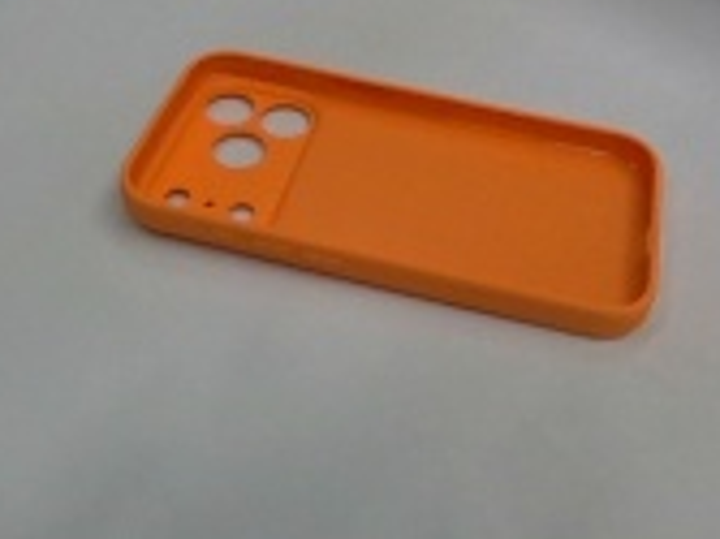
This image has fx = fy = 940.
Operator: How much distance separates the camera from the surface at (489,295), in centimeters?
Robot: 25.2 cm.
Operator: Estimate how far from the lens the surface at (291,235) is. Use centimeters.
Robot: 25.8 cm.
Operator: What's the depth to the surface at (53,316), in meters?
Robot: 0.251 m.
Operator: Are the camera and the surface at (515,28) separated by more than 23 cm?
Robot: Yes.
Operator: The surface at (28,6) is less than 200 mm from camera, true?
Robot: No.
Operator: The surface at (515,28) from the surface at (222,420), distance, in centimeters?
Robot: 19.1 cm.
